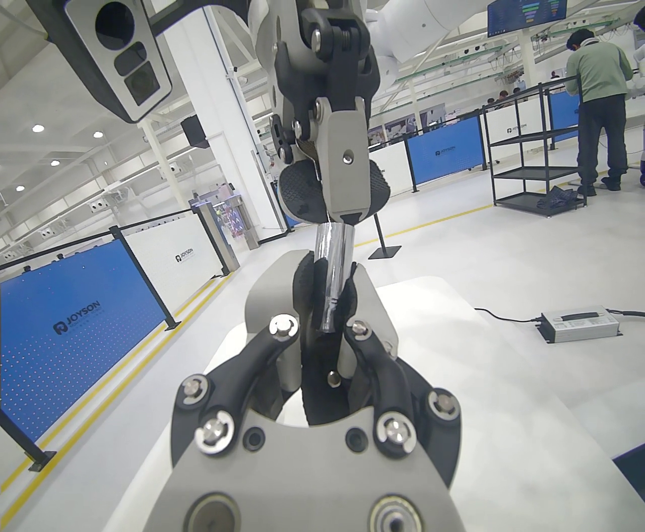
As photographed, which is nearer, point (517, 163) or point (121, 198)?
point (517, 163)

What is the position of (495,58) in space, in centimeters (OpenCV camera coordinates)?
(438.0, -498.7, 514.2)

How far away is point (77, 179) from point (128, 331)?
5.20 meters

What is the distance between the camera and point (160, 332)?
8.717 ft

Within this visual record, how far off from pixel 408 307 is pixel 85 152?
7152 millimetres

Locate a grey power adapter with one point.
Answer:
[579,324]

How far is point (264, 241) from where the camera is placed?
537.6 cm

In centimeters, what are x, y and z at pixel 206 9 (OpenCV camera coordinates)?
(-173.0, -441.9, 371.1)

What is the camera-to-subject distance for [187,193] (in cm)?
545.9

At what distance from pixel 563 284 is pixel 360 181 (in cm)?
181.4

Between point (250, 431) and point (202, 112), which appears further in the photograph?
point (202, 112)

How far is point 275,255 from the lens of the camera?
13.263 ft

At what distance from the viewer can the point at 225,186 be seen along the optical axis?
16.705 ft

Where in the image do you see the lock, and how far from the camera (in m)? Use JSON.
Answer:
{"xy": [330, 282], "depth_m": 0.109}

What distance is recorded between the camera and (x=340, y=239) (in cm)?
11.1

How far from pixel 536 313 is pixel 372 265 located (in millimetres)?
1380

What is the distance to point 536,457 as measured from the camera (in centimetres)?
21.7

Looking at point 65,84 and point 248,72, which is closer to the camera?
point 65,84

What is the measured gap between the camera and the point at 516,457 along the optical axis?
22.5 cm
